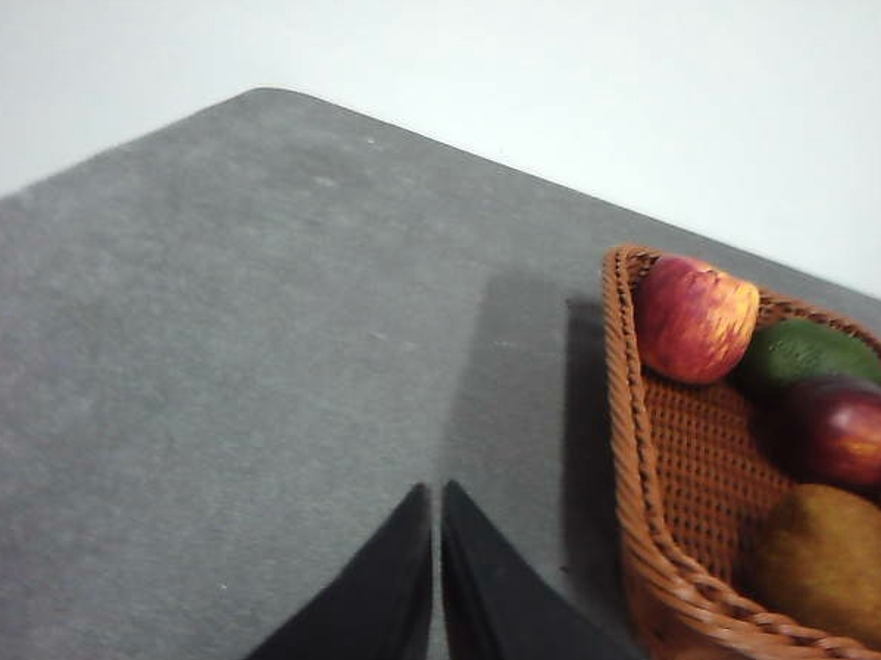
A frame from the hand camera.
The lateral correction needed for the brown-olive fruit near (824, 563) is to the right.
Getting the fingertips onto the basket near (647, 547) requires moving 65 millimetres right, 64 millimetres down and 71 millimetres forward.
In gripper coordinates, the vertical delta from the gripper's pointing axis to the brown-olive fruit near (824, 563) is 95 millimetres down.
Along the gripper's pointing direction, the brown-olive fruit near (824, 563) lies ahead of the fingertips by 101 millimetres.
